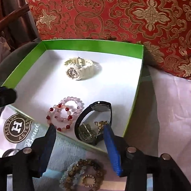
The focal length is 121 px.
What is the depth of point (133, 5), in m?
0.140
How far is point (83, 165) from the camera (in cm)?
17.1
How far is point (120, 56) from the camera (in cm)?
24.3
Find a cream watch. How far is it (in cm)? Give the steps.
Position in the image: (80, 68)
Endpoints: (65, 70), (93, 66)
Size in pixels = sqrt((93 - 65)**2 + (70 - 66)**2) = 28 px
Real size ~ 6.2 cm
Distance = focal length * real size / size in pixels = 121 * 6.2 / 28 = 26.8 cm
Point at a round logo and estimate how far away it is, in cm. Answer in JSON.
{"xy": [17, 131], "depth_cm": 24.1}
